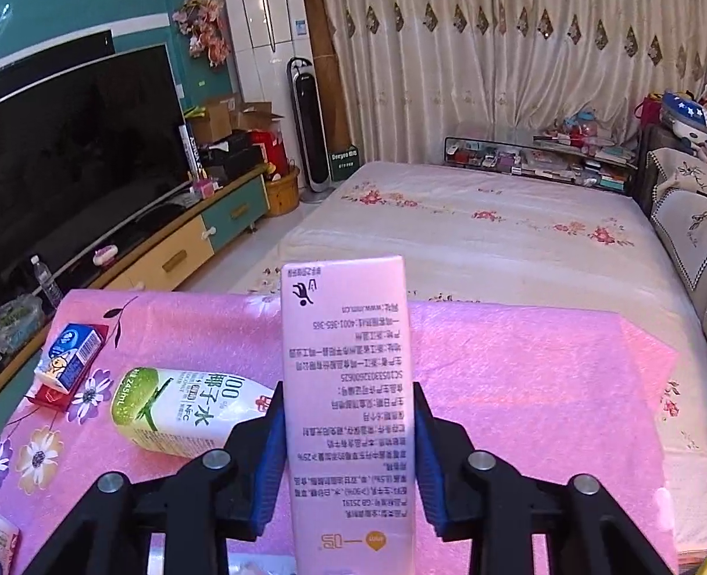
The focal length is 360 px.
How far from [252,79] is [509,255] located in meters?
1.96

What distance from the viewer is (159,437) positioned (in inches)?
7.37

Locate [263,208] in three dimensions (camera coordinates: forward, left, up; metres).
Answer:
(2.084, 0.540, 0.483)

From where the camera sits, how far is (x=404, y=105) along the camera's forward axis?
94.09 inches

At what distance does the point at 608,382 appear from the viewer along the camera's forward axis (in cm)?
20.6

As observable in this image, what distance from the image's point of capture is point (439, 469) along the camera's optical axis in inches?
2.96

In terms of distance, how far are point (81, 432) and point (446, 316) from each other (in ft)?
1.09

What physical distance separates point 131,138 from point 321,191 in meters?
1.30

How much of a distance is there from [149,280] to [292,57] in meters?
1.58

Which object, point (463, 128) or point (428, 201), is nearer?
point (428, 201)

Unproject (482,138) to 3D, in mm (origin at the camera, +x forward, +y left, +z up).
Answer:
(2363, -949, 1103)

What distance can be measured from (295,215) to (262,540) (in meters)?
2.16

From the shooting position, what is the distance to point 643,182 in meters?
1.51

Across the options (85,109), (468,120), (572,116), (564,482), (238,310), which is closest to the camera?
(564,482)

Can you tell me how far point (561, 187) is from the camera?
1.80 metres

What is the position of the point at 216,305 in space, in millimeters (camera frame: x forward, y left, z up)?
(310, 125, -15)

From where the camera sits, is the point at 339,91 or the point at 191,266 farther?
the point at 339,91

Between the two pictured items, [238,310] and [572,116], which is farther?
[572,116]

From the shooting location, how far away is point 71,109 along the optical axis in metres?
1.08

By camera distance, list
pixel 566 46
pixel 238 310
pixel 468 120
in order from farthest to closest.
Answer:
pixel 468 120, pixel 566 46, pixel 238 310

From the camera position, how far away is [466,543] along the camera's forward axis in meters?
0.15

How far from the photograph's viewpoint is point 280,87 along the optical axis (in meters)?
2.11

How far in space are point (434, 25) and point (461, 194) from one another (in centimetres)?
135.0
